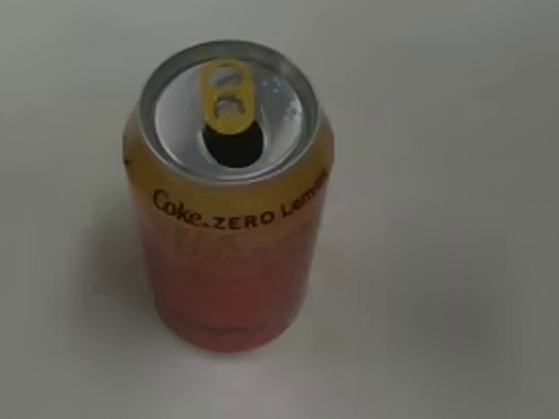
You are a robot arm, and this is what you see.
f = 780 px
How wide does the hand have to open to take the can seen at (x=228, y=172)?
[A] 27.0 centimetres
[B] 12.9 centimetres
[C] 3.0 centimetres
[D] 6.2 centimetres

[D]

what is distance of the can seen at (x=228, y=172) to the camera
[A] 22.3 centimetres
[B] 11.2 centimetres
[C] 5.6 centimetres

[A]

